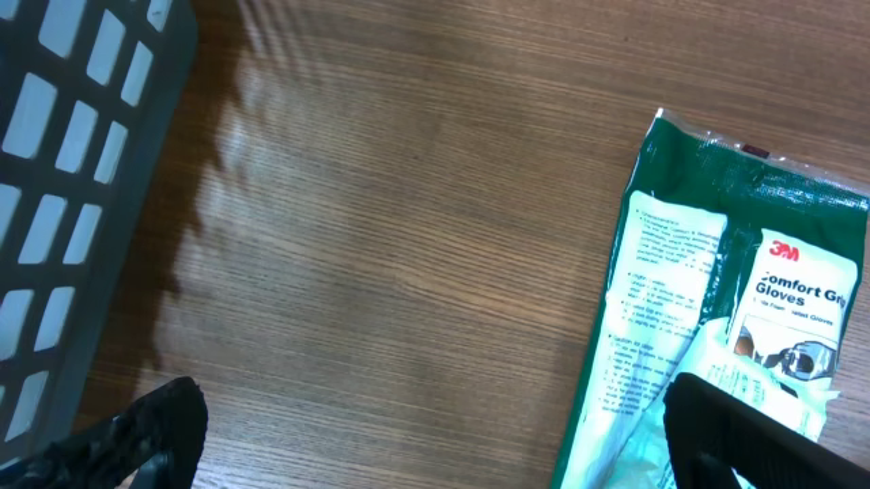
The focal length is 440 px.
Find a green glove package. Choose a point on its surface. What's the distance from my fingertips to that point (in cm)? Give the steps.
Where the fingertips would meet: at (431, 401), depth ~ 9.5 cm
Green glove package: at (738, 253), depth ~ 23.3 cm
Ahead = object depth - fingertip depth = 23.3 - 9.5 = 13.8 cm
Right of the fingertips ~ 16.2 cm
Down from the fingertips ~ -2.9 cm
Total distance = sqrt(ahead**2 + right**2 + down**2) = sqrt(13.8**2 + 16.2**2 + (-2.9)**2) = 21.5 cm
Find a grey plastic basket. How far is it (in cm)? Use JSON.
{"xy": [98, 53], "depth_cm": 16.6}
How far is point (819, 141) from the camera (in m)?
0.26
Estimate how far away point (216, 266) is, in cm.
23.8
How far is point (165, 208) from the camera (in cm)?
24.0
